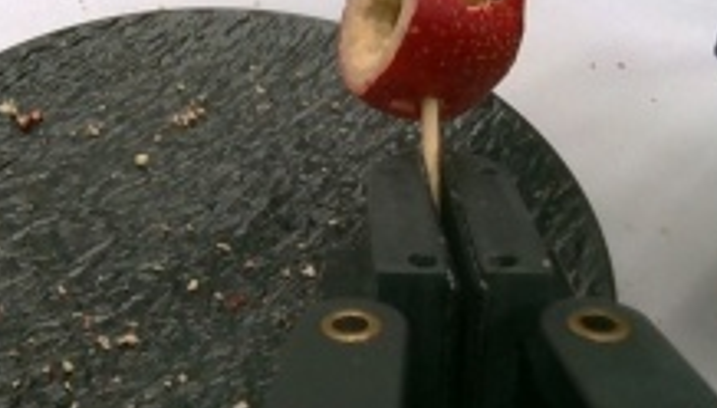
i need the depth for pixel x=366, y=116
(in mm) Answer in a sentence.
The depth is 252 mm.

Roughly how much farther back than pixel x=425, y=162 is pixel x=619, y=31 in mm? Tell me briefly.
Approximately 251 mm.

Please determine how far apart pixel x=360, y=324 and pixel x=425, y=162 are. (in mm) Answer in a sentence.
I get 35 mm.

closer one? pixel x=708, y=60 / pixel x=228, y=261
Answer in a sentence.
Pixel x=228, y=261 is the nearer one.

Which is closer: pixel x=83, y=60, pixel x=360, y=324? Answer in a sentence.
Pretty sure it's pixel x=360, y=324.

What distance is there between pixel x=619, y=31 and pixel x=83, y=60 in mm? Answer in a sentence.
It comes to 254 mm.

